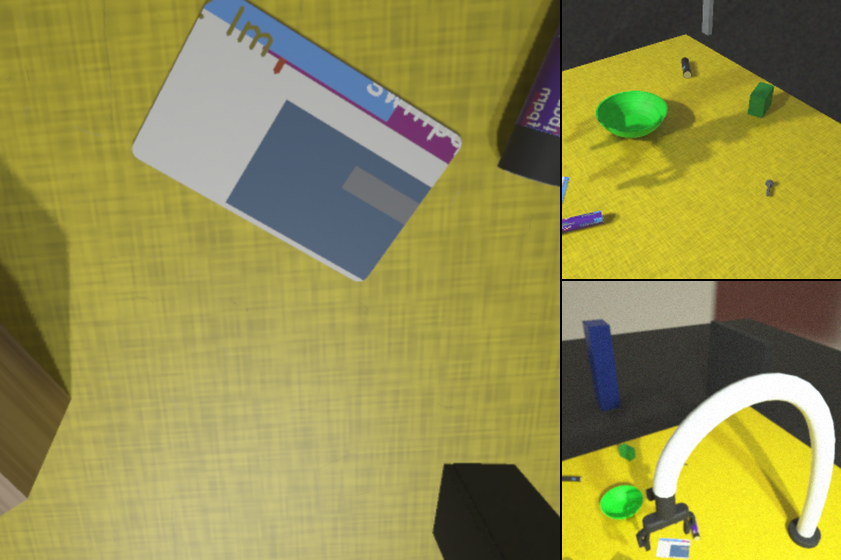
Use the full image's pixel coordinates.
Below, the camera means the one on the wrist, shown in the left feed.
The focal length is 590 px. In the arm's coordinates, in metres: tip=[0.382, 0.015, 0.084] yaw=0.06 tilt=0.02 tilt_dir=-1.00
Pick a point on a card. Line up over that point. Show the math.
Card: pixel (292, 138)
Where the gripper would land: (196, 262)
Error right in the picture ≈ 0.029 m
Error up in the picture ≈ 0.040 m
Picture right, in the arm's axes = (cos(yaw), sin(yaw)) = (cos(0.06), sin(0.06)) = (0.998, 0.060)
Picture up, in the arm's axes = (-sin(yaw), cos(yaw)) = (-0.060, 0.998)
Move = error right * picture right + error up * picture up = 0.029 * (0.998, 0.060) + 0.040 * (-0.060, 0.998) = (0.027, 0.042) m
Target = tip + move = (0.382, 0.015) + (0.027, 0.042) = (0.409, 0.057) m
Distance to move = sqrt(0.027^2 + 0.042^2) = 0.050 m
Lined up to begin with (within 0.02 m)? 0.050 >= 0.02, so no
